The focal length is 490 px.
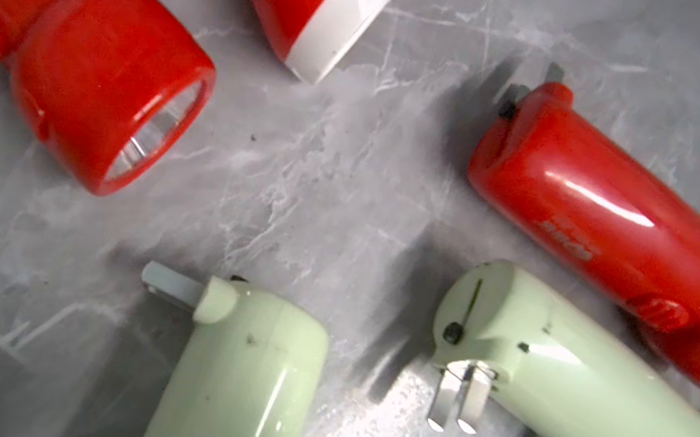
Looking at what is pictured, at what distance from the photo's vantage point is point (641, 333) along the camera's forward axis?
205mm

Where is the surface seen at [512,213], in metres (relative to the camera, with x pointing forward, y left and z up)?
(0.178, -0.051, 0.001)

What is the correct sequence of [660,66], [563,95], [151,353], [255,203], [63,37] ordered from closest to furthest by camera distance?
[63,37]
[151,353]
[255,203]
[563,95]
[660,66]

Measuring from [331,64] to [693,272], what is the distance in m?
0.129

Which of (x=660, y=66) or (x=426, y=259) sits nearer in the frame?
(x=426, y=259)

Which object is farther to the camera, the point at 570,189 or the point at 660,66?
the point at 660,66

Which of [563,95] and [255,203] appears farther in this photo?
[563,95]

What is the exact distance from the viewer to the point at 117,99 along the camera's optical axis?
100 mm

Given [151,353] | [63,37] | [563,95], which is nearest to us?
[63,37]

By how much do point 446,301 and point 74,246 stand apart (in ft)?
0.392

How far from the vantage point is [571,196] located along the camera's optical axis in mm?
170

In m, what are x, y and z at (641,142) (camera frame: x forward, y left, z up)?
(0.232, -0.114, 0.028)

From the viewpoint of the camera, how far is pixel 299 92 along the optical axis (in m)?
0.166

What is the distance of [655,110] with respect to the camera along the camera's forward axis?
0.239 meters

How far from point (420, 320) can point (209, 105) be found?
98 millimetres

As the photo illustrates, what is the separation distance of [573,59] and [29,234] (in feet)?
0.696

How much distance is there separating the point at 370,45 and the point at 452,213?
63 millimetres

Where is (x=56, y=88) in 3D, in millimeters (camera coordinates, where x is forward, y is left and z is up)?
(98, 65, 27)

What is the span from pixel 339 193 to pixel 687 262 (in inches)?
4.28

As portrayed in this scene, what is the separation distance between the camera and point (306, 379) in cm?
12.0

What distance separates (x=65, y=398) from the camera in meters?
0.120

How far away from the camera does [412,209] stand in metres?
0.179

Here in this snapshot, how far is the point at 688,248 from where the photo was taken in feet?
0.586
